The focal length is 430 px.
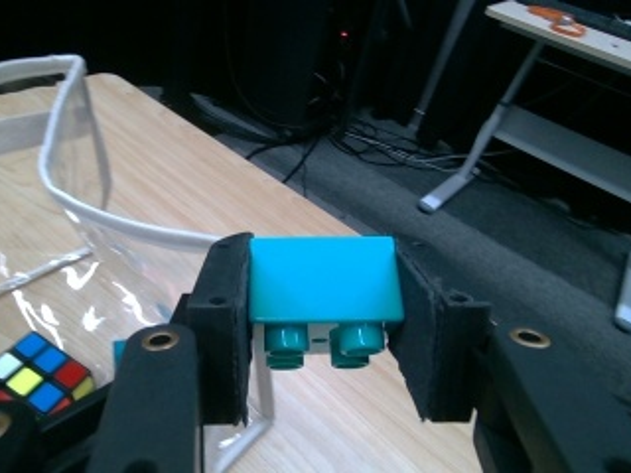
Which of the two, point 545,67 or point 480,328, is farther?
point 545,67

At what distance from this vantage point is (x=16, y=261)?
0.380 metres

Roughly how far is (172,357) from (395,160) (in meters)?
2.084

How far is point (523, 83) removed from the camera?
1.848 meters

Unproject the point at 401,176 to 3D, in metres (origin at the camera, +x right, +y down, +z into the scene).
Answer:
(0.384, -0.273, 1.986)

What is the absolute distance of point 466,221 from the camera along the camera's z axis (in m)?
1.839

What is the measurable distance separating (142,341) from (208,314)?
0.035ft

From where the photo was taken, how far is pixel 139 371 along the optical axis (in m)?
0.058

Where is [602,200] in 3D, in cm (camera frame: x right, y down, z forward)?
(132.2, -16.9, 208.7)

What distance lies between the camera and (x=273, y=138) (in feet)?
6.193

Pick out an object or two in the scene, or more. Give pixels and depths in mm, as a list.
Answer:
- turquoise brick [324, 280]: 89 mm
- colour cube [26, 373]: 257 mm

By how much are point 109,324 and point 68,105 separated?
7.67 inches

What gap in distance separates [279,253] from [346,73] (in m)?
2.063

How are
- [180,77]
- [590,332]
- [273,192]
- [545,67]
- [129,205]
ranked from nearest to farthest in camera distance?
1. [129,205]
2. [273,192]
3. [590,332]
4. [180,77]
5. [545,67]

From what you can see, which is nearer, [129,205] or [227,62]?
[129,205]

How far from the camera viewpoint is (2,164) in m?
0.468

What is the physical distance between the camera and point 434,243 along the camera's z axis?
5.519 ft

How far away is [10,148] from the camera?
28.3 cm
